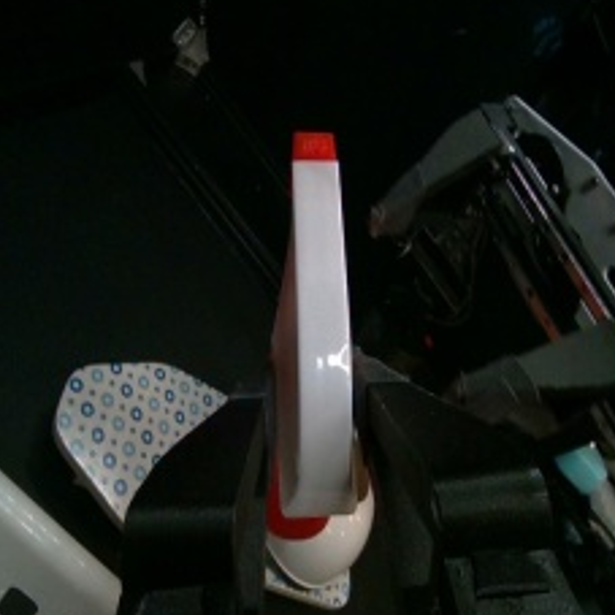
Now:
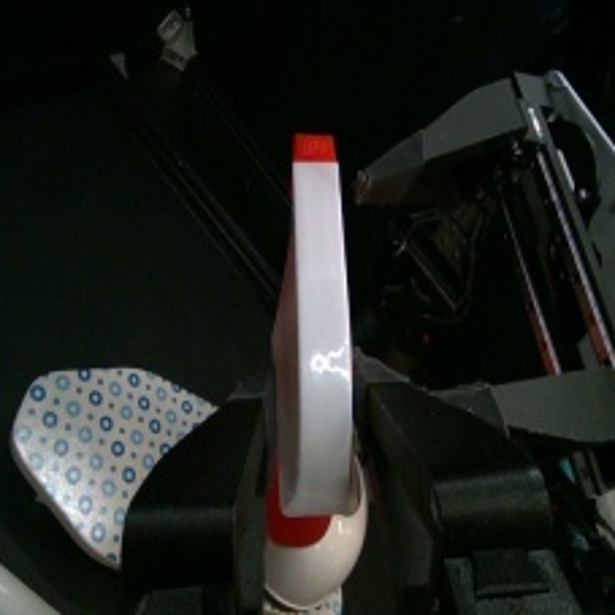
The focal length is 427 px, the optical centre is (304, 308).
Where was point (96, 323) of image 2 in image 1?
[122, 320]
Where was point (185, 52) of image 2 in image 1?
[199, 58]
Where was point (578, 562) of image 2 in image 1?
[571, 555]
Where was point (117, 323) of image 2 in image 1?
[141, 321]
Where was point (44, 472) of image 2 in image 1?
[83, 457]
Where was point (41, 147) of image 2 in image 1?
[69, 153]
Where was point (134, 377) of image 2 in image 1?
[160, 372]
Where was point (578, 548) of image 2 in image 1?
[571, 542]
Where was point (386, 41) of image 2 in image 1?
[393, 53]
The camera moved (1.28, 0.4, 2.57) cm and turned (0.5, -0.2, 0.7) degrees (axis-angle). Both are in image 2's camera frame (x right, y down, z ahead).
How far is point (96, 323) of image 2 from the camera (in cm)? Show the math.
Same point in image 1: (122, 320)
Lens distortion: small
With the camera's turn undone = (122, 320) rotated by (-0.5, 0.2, -0.7) degrees = (124, 326)
Disparity in x = 124 - 96 = 28 px
Pixels from centre = 124 - 304 = -180 px
Depth = (focal length * move right - pixels from centre * move ahead) / disparity = (427 * 1.28 - (-180) * 2.57) / 28 = (546.56 - (-462.6)) / 28 = 1009.16 / 28 = 36.0 cm
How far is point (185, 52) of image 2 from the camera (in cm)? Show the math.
Same point in image 1: (199, 58)
Lens distortion: small, but non-square pixels can throw off triangulation
Depth: about 61.1 cm
